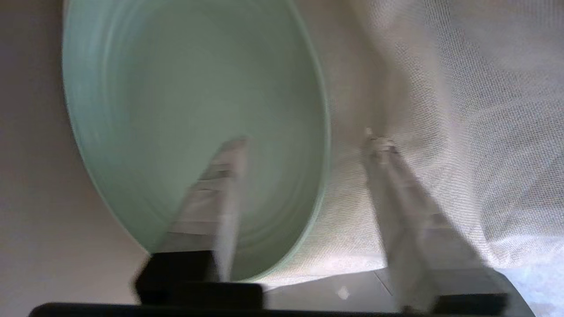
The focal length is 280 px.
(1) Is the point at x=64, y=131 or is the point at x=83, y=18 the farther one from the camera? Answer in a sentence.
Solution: For the point at x=64, y=131 versus the point at x=83, y=18, the deeper object is the point at x=64, y=131.
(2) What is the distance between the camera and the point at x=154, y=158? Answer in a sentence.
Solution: From the lens, the point at x=154, y=158 is about 7.6 inches away.
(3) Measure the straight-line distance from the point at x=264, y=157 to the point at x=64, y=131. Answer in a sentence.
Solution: In the real scene, the point at x=264, y=157 and the point at x=64, y=131 are separated by 7.8 inches, point to point.
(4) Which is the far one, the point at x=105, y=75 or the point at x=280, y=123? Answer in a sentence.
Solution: Ranking the point at x=105, y=75 and the point at x=280, y=123 by depth, the farther comes out as the point at x=105, y=75.
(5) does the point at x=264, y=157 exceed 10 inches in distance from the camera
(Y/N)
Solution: N.
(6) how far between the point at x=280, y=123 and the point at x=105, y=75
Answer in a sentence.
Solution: The distance of the point at x=280, y=123 from the point at x=105, y=75 is about 5.0 inches.
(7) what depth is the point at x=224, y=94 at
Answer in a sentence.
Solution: The distance from the camera to the point at x=224, y=94 comes out to 6.4 inches.
